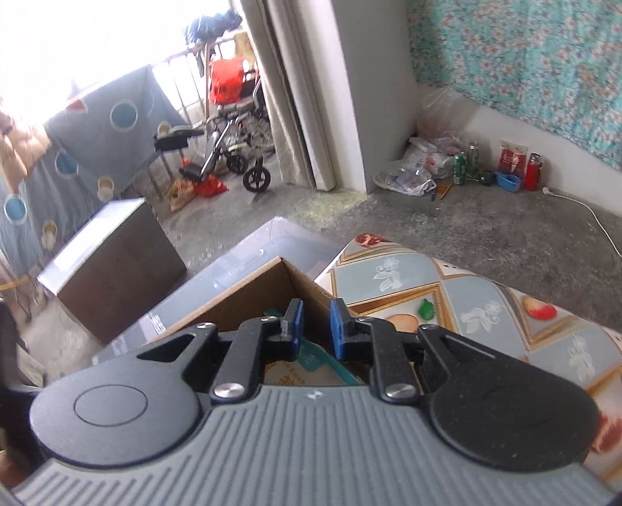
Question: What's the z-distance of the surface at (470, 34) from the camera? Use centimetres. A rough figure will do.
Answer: 105 centimetres

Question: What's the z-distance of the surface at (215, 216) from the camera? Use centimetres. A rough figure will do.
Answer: 172 centimetres

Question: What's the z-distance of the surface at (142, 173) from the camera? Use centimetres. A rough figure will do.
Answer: 196 centimetres

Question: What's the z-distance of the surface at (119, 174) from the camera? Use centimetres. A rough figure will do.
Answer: 181 centimetres

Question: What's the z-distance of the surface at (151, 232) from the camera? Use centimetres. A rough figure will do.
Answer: 121 centimetres

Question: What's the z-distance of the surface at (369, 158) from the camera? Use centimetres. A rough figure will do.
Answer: 144 centimetres

